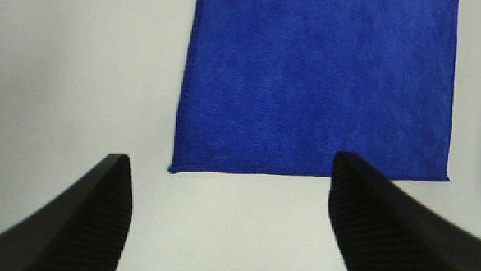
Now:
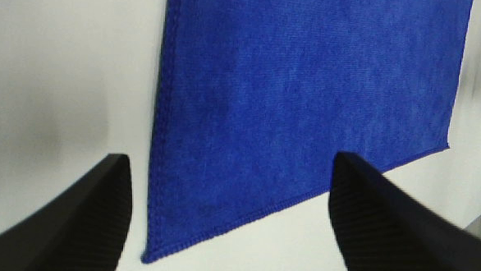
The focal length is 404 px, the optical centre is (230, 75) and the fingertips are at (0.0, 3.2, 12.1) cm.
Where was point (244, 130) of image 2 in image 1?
[240, 106]
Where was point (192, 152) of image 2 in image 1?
[204, 110]
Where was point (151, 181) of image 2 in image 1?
[177, 121]
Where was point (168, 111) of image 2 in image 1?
[190, 79]
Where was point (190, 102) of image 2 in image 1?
[204, 78]
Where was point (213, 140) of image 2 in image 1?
[218, 107]
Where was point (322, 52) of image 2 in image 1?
[303, 69]
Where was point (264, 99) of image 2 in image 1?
[256, 90]
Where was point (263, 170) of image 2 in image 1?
[255, 139]
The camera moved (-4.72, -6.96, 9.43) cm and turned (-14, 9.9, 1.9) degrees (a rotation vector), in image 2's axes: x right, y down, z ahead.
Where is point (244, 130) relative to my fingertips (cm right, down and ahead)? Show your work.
Same point in image 1: (240, 106)
Lens distortion: small
With the camera's turn undone = (240, 106) rotated by (14, -9.9, -1.9) degrees = (168, 7)
Parallax in y = 7 - 130 = -123 px
Pixels from centre = 7 - 75 = -68 px
Depth = (focal length · move down - pixels from centre · move ahead) / parallax = (404 · (-6.96) - (-68) · 9.43) / (-123) = (-2811.84 - (-641.24)) / (-123) = -2170.6 / (-123) = 17.6 cm
Right of the camera = (x - centre x) · depth / focal length = (244 - 230) · 17.6 / 404 = 0.6 cm
Down from the camera = (y - centre y) · depth / focal length = (130 - 75) · 17.6 / 404 = 2.4 cm
From the fingertips = (right, down, depth) - fingertips = (0.6, 2.4, 17.6) - (0.0, 3.2, 12.1) = (0.6, -0.8, 5.5) cm
Would the fingertips close on that exact spot? no
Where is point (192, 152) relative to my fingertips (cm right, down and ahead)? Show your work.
Same point in image 1: (204, 110)
Lens distortion: small
With the camera's turn undone = (204, 110) rotated by (14, -9.9, -1.9) degrees = (131, 12)
Parallax in y = 12 - 152 = -140 px
Pixels from centre = 12 - 75 = -63 px
Depth = (focal length · move down - pixels from centre · move ahead) / parallax = (404 · (-6.96) - (-63) · 9.43) / (-140) = (-2811.84 - (-594.09)) / (-140) = -2217.75 / (-140) = 15.8 cm
Right of the camera = (x - centre x) · depth / focal length = (192 - 230) · 15.8 / 404 = -1.5 cm
Down from the camera = (y - centre y) · depth / focal length = (152 - 75) · 15.8 / 404 = 3.0 cm
From the fingertips = (right, down, depth) - fingertips = (-1.5, 3.0, 15.8) - (0.0, 3.2, 12.1) = (-1.5, -0.2, 3.7) cm
Would the fingertips close on that exact spot? no
